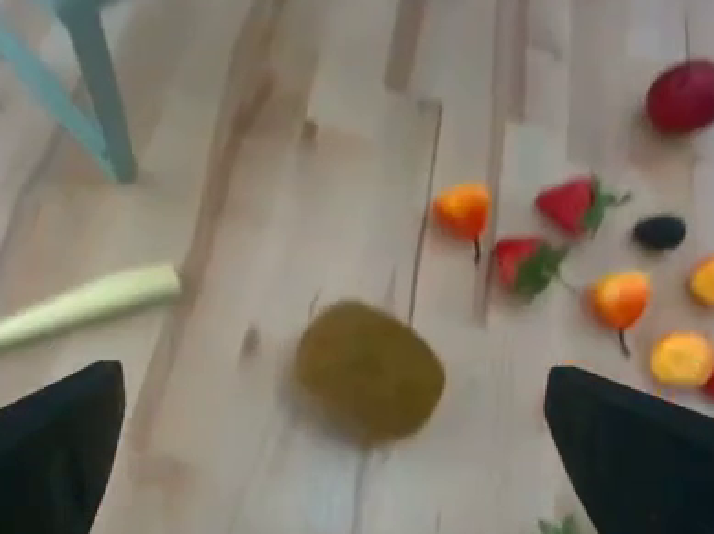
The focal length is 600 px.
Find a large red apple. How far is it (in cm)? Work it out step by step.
Location: (689, 94)
Endpoints: (689, 61), (689, 131)
Size in the image = 131 - 61 = 70 px
Actual size ≈ 4.5 cm
Depth = focal length · actual size / size in the image = 600 · 4.5 / 70 = 38.6 cm
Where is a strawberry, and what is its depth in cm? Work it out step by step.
Location: (575, 202)
Endpoints: (566, 184), (601, 221)
Size in the image = √((601 - 566)² + (221 - 184)²) = 51 px
Actual size ≈ 3.0 cm
Depth = focal length · actual size / size in the image = 600 · 3.0 / 51 = 35.3 cm
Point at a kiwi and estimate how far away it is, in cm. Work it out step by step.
Location: (371, 377)
Endpoints: (306, 333), (431, 416)
Size in the image = √((431 - 306)² + (416 - 333)²) = 150 px
Actual size ≈ 7.0 cm
Depth = focal length · actual size / size in the image = 600 · 7.0 / 150 = 28.0 cm
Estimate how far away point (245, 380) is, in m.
0.309
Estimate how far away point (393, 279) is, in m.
0.343
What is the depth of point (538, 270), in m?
0.328
